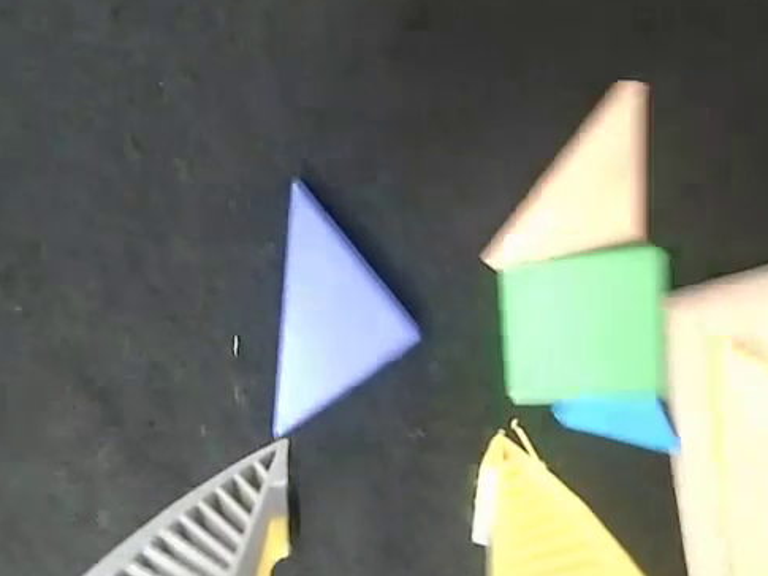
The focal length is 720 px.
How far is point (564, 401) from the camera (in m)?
0.18
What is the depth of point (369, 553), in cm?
21.3
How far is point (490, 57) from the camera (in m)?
0.15
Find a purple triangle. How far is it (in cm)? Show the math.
Position in the image: (328, 314)
Edge pixels: (280, 308), (411, 317)
Span in pixels = √((411 − 280)² + (317 − 308)²) = 131 px
Actual span ≈ 3.3 cm
Distance from the camera = focal length × actual span ÷ span in pixels = 720 × 3.3 ÷ 131 = 18.1 cm
